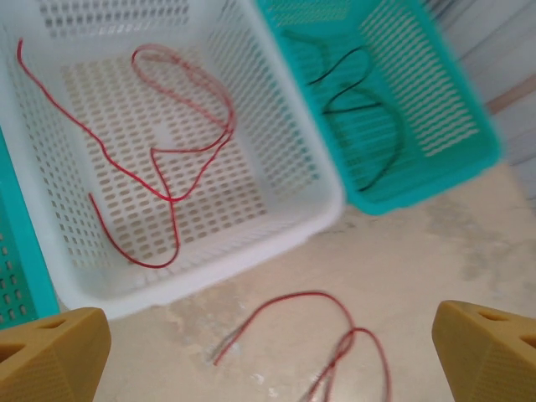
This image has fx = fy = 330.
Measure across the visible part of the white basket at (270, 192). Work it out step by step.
Actual size: about 26.8 cm
Edge pixels: (18, 175), (292, 81)
Apparent size = sqrt((292 - 18)^2 + (175 - 81)^2) = 290 px
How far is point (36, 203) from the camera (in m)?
0.248
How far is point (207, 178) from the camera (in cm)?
39.9
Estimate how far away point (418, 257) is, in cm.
46.6
